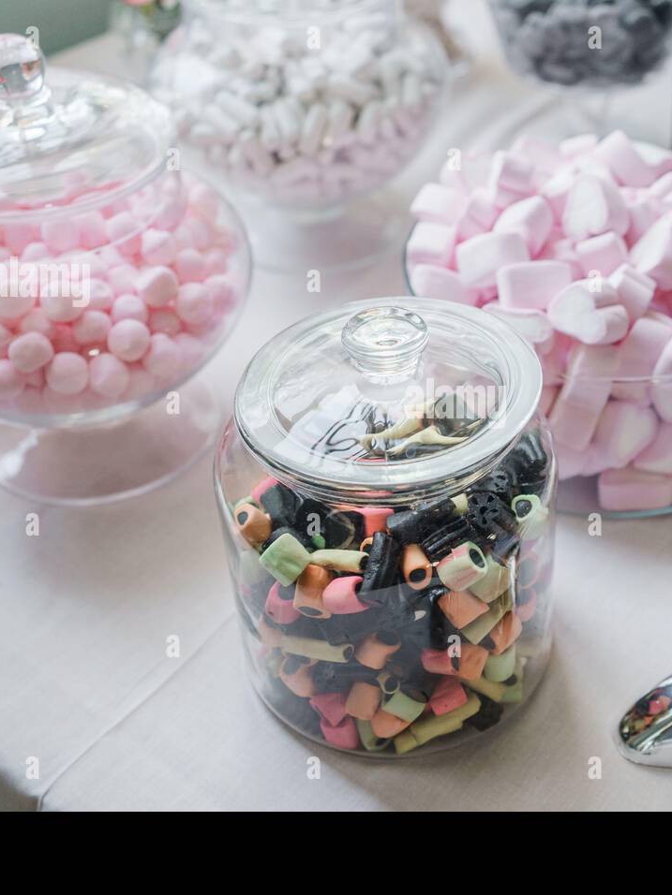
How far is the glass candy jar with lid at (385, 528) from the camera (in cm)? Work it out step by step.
Edges: (385, 298), (385, 758)
Actual size ≈ 26.5 cm
Size in pixels = 758 − 298 = 460 px
Focal length ≈ 1140 px
Depth = focal length × actual size ÷ size in pixels = 1140 × 26.5 ÷ 460 = 65.7 cm
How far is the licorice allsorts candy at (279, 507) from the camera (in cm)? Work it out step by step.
Edges: (277, 482), (277, 527)
Actual size ≈ 2.6 cm
Size in pixels = 527 − 482 = 45 px
Depth = focal length × actual size ÷ size in pixels = 1140 × 2.6 ÷ 45 = 65.9 cm
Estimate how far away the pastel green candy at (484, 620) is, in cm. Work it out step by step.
Edges: (466, 639), (510, 600)
Actual size ≈ 3.4 cm
Size in pixels = √((510 − 466)² + (639 − 600)²) = 59 px
Depth = focal length × actual size ÷ size in pixels = 1140 × 3.4 ÷ 59 = 65.7 cm
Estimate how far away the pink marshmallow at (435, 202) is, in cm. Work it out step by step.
Edges: (411, 204), (466, 204)
Actual size ≈ 4.4 cm
Size in pixels = 466 − 411 = 55 px
Depth = focal length × actual size ÷ size in pixels = 1140 × 4.4 ÷ 55 = 91.2 cm
